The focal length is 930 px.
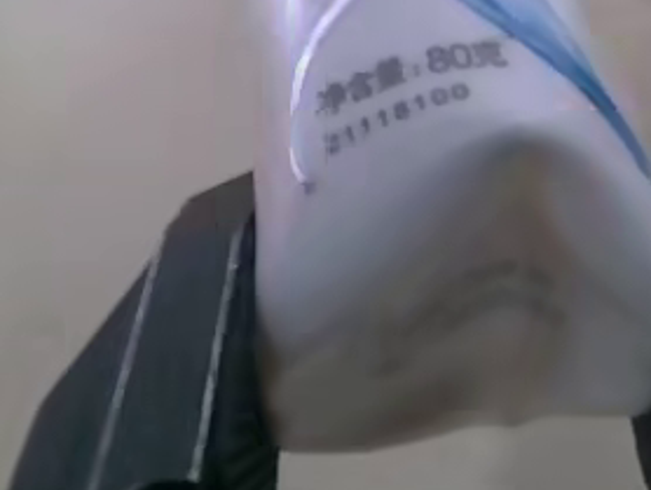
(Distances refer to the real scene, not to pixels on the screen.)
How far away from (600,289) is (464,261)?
0.011 m

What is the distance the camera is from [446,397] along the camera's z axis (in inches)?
2.93

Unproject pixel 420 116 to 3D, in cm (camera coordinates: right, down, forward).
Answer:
(0.7, -0.9, 6.7)

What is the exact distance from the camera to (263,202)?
0.077 metres

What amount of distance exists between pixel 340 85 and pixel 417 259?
15 millimetres

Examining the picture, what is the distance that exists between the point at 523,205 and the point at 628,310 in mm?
13

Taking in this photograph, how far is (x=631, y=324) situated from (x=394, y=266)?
19mm

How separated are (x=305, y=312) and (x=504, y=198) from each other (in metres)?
0.017

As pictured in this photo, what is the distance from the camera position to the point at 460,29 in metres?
0.071

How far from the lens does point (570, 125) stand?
6.5 centimetres

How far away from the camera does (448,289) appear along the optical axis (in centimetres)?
6.9

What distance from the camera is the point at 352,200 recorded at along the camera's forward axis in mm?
68

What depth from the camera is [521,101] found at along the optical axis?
0.214 feet

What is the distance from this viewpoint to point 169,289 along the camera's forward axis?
7.1cm

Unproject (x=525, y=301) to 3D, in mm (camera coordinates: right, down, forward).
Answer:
(15, 4, 70)

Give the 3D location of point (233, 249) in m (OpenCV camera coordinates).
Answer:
(-0.007, 0.000, 0.075)

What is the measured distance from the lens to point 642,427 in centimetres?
8.0
